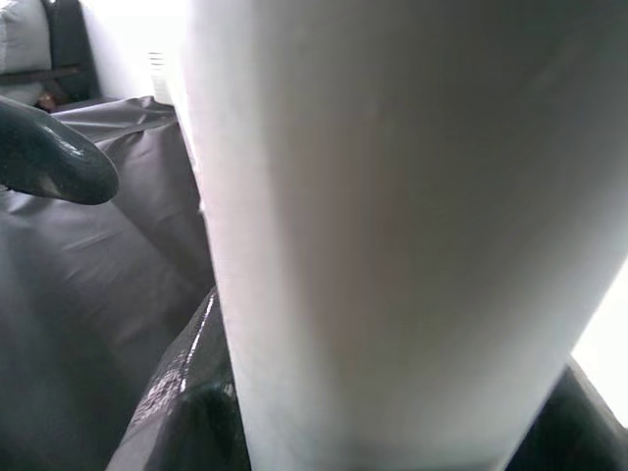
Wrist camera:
distance camera the point at (506, 128)
Use mm. Write numbers in words.
Answer:
thirty-nine millimetres
So how far away from us is the point at (349, 263) in this picture, in mm? Write numbers in words.
Answer:
forty-seven millimetres
What distance separates the point at (582, 141) from the camera, in mm? Write numbers in words.
Answer:
forty millimetres
